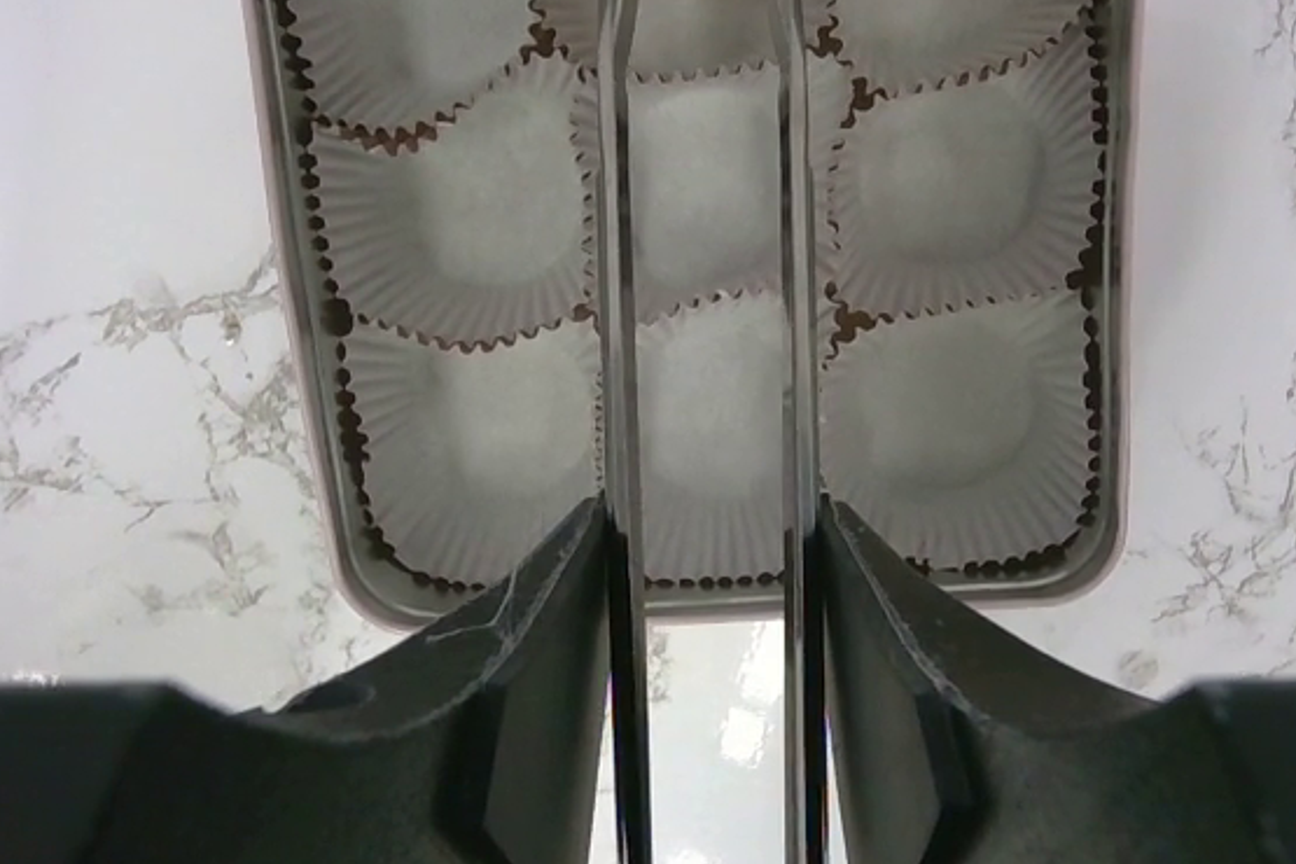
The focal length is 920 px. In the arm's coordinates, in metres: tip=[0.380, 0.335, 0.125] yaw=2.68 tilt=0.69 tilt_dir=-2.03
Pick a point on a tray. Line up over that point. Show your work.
Tray: pixel (393, 596)
Spot straight below the gripper: (717, 407)
Error right in the picture ≈ -0.078 m
Error up in the picture ≈ -0.039 m
Picture right, in the arm's axes = (cos(yaw), sin(yaw)) = (cos(2.68), sin(2.68)) = (-0.895, 0.445)
Picture up, in the arm's axes = (-sin(yaw), cos(yaw)) = (-0.445, -0.895)
Move = error right × picture right + error up × picture up = -0.078 × (-0.895, 0.445) + (-0.039) × (-0.445, -0.895) = (0.087, 0.000) m
Goal = tip + move = (0.380, 0.335) + (0.087, 0.000) = (0.467, 0.335) m
Length of the move = √(0.087² + 0.000²) = 0.087 m
Already lined up (within 0.02 m)? 0.087 ≥ 0.02, so no
